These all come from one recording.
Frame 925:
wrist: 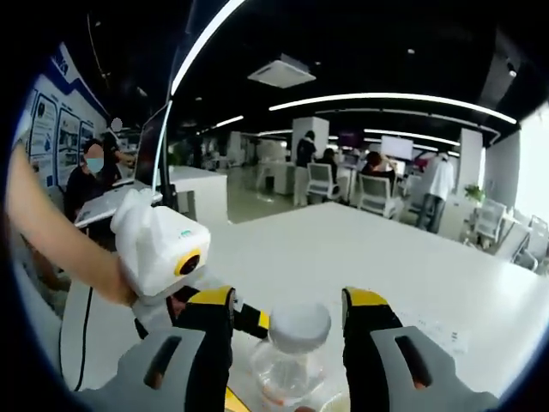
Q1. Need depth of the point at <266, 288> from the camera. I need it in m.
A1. 0.3

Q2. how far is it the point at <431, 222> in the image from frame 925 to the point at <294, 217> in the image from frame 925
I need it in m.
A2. 2.4

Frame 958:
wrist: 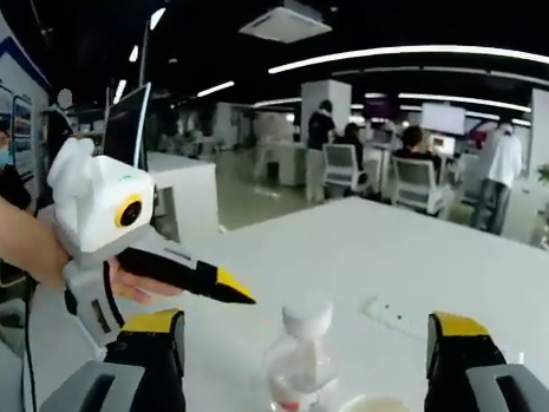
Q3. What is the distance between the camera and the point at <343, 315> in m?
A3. 0.4

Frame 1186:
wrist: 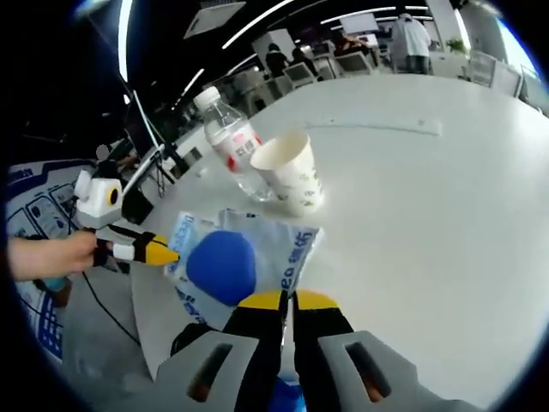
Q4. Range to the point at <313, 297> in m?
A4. 0.1

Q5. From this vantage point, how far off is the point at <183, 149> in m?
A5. 1.7

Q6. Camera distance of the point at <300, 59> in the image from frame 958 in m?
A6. 4.4

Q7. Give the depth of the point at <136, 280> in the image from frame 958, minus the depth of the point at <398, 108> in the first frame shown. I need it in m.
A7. -3.5

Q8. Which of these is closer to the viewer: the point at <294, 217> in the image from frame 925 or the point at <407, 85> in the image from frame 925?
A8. point at <294, 217> in the image from frame 925

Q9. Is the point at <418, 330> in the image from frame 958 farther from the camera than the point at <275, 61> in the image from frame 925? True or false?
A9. false

